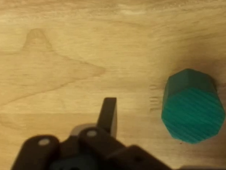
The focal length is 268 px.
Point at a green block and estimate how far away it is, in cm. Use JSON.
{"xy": [193, 116], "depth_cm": 16.6}
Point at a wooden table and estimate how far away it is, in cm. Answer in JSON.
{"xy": [12, 16], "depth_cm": 20.2}
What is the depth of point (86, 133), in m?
0.11
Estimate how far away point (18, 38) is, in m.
0.21
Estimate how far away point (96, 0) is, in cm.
18.9
